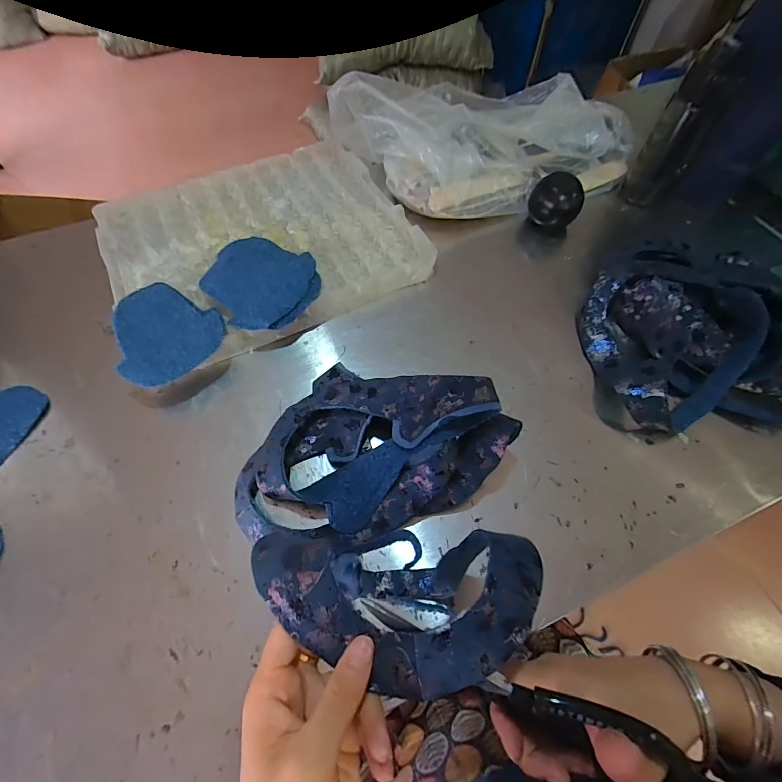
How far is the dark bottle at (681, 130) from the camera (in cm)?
57.3
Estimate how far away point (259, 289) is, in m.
0.518
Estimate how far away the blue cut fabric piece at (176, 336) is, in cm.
47.7
